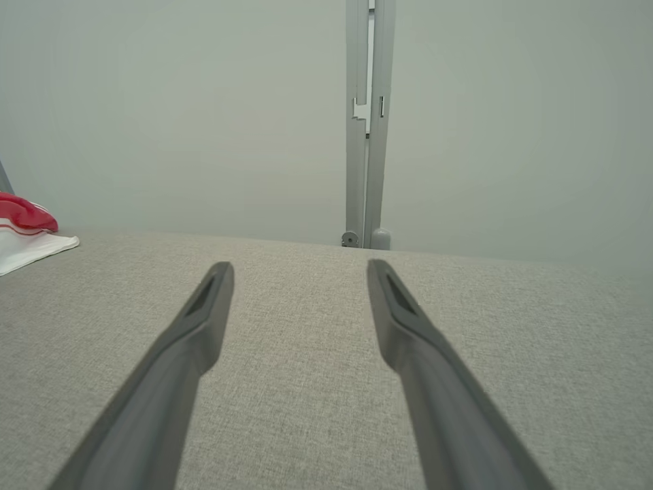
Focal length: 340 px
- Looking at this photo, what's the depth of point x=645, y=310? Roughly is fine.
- 30 cm
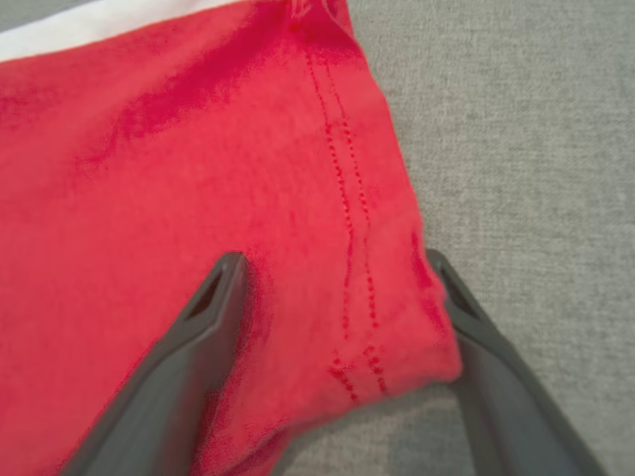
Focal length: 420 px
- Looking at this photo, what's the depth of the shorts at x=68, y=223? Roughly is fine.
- 12 cm
